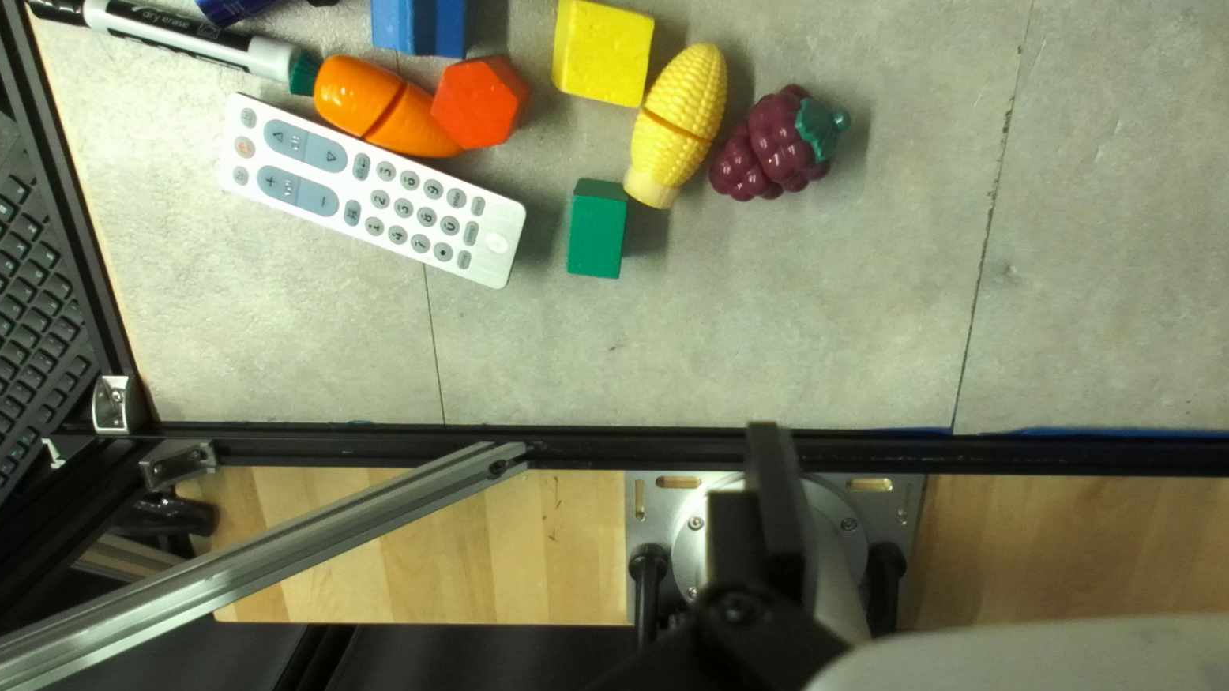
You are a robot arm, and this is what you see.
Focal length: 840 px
the remote size along longest axis: 148 mm
grip width for the remote: 47 mm
the keyboard near (7, 368) observed depth: 621 mm
distance between the remote near (323, 176) and the yellow block near (603, 39): 155 mm
the remote depth (from camera): 418 mm
